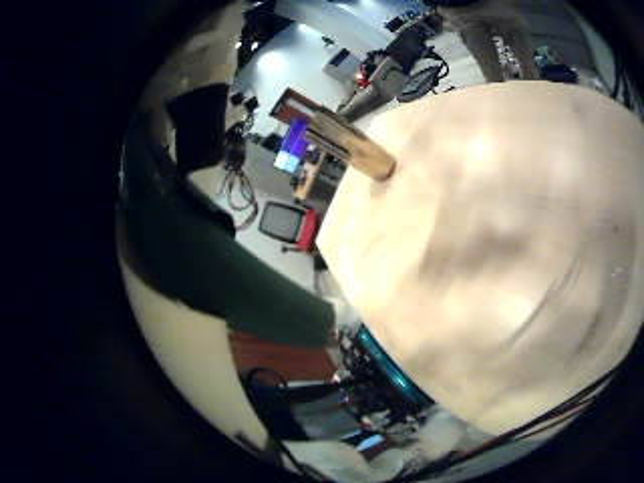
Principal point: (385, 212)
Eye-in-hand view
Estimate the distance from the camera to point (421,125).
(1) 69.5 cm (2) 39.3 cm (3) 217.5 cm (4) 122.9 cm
(2)

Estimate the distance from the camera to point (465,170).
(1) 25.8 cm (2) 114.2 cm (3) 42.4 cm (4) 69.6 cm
(1)

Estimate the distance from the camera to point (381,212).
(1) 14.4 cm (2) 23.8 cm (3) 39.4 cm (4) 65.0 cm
(3)

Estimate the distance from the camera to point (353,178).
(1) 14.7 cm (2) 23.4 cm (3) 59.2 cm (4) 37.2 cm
(3)

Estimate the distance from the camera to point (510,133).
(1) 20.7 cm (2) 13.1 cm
(1)

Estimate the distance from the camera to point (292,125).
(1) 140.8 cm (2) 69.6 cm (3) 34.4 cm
(1)

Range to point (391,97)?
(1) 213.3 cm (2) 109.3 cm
(1)

